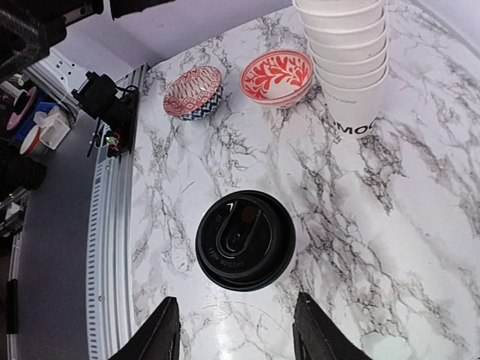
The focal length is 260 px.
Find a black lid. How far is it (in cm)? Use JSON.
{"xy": [245, 234], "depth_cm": 20.6}
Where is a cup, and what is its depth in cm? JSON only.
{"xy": [339, 22], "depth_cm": 17.4}
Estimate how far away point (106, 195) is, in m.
0.48
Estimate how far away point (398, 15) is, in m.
0.40
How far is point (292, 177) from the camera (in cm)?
34.3
